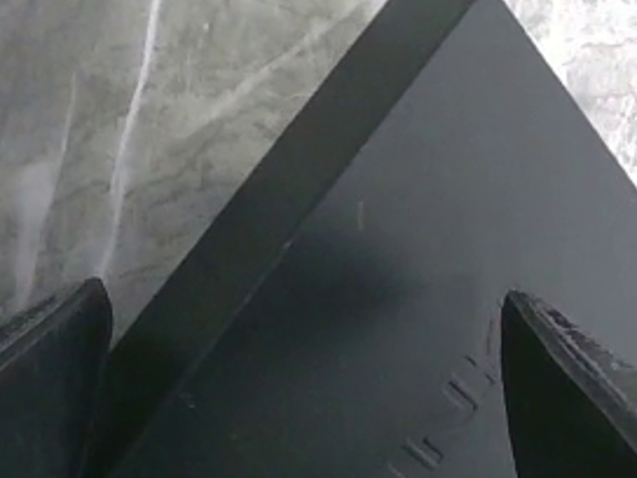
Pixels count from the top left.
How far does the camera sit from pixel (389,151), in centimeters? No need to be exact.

14 cm

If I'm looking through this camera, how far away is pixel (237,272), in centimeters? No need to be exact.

14 cm

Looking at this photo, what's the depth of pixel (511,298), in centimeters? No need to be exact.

14 cm

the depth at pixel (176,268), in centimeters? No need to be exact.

16 cm

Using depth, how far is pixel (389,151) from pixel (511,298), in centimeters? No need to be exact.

3 cm

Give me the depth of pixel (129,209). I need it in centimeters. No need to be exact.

15 cm

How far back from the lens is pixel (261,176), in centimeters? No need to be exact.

16 cm

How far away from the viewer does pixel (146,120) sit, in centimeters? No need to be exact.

15 cm

